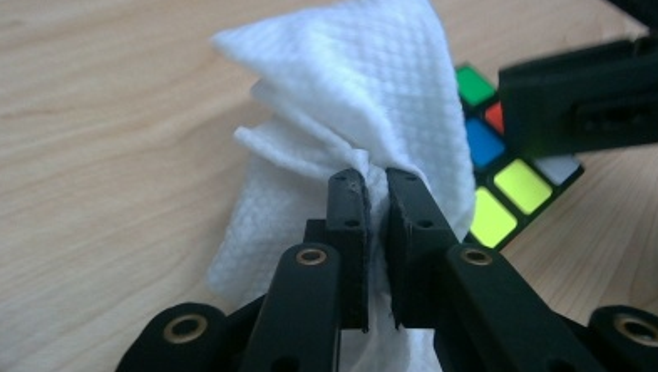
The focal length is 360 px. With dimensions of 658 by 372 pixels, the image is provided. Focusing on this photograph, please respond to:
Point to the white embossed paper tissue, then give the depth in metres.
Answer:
[360,113], 0.088 metres

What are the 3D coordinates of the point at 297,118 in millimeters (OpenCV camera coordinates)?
(-8, -17, 94)

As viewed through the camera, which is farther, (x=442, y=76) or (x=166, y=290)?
(x=166, y=290)

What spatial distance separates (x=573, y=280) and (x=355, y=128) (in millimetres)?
135

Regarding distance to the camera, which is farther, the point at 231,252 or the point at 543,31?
the point at 543,31

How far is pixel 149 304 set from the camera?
0.13m

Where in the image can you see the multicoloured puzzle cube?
(506, 183)

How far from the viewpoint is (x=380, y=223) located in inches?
3.38

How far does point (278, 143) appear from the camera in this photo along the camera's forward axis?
0.328 feet

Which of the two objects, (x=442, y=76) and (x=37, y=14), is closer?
(x=442, y=76)

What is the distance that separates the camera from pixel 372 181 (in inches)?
3.52

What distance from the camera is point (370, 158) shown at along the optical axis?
92 millimetres

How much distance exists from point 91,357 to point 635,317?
14.1cm

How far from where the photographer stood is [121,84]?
6.85 inches

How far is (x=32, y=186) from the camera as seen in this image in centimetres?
14.2

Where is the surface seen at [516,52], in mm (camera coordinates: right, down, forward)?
(126, -90, 241)

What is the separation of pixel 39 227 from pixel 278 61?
113 millimetres

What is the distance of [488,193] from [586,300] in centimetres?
9.4

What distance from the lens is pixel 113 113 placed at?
6.50 inches
